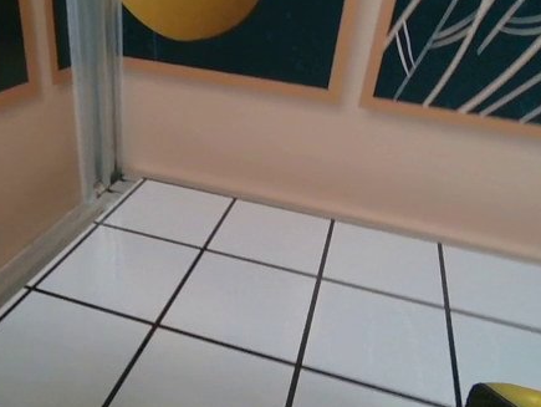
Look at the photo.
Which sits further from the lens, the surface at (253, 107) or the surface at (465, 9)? the surface at (253, 107)
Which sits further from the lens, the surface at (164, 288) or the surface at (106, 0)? the surface at (106, 0)
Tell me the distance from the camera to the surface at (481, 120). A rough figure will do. approx. 0.46 metres
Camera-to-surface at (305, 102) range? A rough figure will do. approx. 0.49 metres
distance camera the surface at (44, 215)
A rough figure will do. approx. 0.46 metres
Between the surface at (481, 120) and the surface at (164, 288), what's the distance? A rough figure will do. approx. 0.31 metres
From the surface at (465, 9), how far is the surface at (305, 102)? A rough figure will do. approx. 0.15 metres
